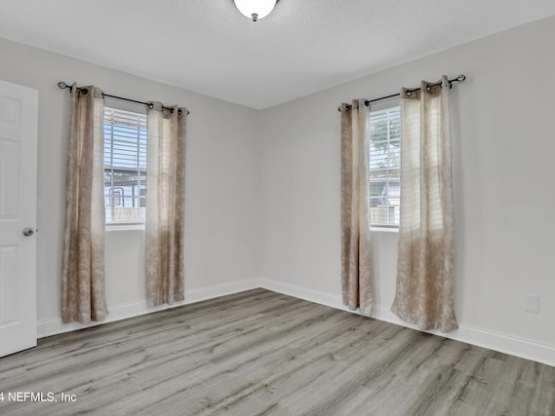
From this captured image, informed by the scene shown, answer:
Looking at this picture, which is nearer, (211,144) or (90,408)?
(90,408)

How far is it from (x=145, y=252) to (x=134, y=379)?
160cm

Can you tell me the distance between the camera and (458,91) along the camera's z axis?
9.33 ft

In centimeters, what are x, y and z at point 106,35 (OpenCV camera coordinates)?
(-145, -147, 274)

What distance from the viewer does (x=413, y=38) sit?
275 cm

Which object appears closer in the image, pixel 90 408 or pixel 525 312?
pixel 90 408

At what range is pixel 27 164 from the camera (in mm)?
2639

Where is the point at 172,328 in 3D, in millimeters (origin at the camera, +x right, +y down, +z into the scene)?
(-1022, 1173, 3121)

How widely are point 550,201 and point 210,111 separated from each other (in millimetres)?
3652

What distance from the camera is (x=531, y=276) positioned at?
248 centimetres

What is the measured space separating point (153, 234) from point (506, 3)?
3700mm

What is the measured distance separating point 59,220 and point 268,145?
2.72m

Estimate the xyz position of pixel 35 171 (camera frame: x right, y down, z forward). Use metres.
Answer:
(-2.01, -0.30, 2.69)

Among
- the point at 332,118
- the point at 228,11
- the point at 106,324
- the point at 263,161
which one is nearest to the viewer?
the point at 228,11

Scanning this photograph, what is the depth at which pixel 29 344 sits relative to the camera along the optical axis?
264 cm

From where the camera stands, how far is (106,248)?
10.9ft

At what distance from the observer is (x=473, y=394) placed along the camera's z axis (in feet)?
6.60

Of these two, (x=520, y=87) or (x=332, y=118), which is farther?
(x=332, y=118)

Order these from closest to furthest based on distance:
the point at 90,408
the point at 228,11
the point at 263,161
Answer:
the point at 90,408 < the point at 228,11 < the point at 263,161

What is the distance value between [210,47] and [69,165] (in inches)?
67.1

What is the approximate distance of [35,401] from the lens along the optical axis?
1930 millimetres

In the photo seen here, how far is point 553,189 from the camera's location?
2.39 m

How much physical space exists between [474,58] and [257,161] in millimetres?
2902
